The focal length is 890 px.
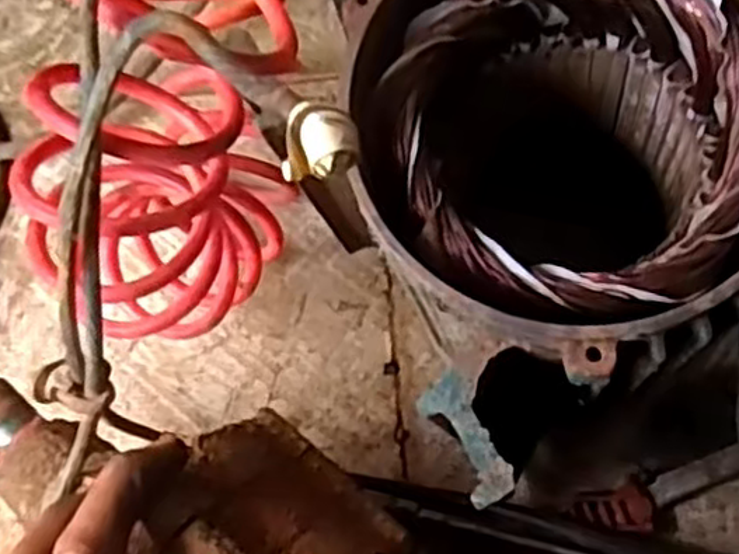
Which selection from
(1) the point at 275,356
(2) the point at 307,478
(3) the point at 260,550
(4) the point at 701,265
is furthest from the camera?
(1) the point at 275,356

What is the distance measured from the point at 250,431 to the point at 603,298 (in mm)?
177

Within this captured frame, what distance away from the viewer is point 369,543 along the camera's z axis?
1.237 ft

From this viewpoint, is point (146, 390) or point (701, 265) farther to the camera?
point (146, 390)

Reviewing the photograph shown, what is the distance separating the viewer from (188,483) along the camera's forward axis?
35.5 cm

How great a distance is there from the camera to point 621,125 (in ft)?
1.36

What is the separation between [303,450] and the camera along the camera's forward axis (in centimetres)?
40.8

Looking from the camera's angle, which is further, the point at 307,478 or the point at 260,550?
the point at 307,478

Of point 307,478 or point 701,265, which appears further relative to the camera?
point 307,478

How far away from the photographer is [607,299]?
295 millimetres

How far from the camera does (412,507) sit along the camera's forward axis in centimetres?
45.4

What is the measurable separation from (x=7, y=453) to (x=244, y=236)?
140 millimetres

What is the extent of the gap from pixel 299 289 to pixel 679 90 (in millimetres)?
250

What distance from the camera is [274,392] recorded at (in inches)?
19.93

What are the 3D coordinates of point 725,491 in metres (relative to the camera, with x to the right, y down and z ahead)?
(0.189, 0.115, 0.453)

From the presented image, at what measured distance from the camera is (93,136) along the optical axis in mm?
317

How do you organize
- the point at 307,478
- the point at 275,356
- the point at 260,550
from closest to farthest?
the point at 260,550, the point at 307,478, the point at 275,356

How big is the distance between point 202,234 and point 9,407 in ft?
0.42

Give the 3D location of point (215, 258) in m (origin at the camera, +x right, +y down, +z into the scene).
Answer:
(-0.067, -0.008, 0.414)

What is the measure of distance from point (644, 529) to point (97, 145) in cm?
31.1

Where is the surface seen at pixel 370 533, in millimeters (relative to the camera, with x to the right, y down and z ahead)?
(2, 108, 382)

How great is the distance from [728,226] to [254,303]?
0.967 feet

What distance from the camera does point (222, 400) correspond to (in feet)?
1.68
